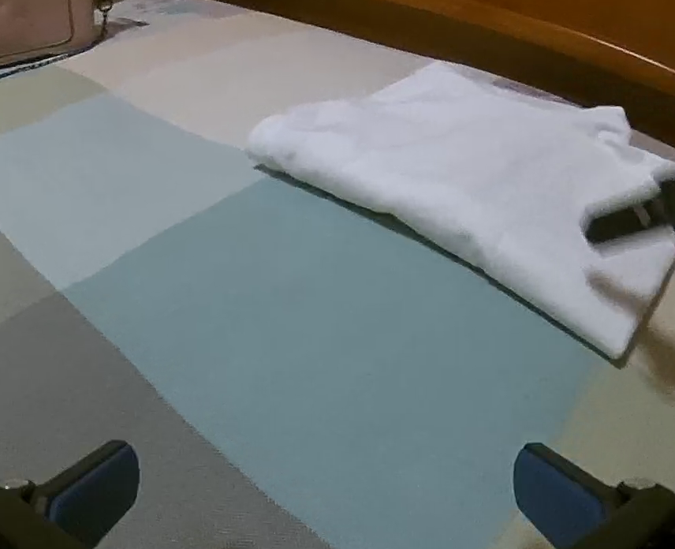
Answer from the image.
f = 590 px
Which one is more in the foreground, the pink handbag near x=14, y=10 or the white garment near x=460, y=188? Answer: white garment
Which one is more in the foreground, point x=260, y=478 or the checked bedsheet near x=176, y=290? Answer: point x=260, y=478
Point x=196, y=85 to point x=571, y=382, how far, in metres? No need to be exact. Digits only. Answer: 0.43
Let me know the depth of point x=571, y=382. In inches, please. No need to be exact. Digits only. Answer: 11
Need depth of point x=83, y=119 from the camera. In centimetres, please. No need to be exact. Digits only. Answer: 47
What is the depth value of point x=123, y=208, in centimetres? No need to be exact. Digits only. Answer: 36
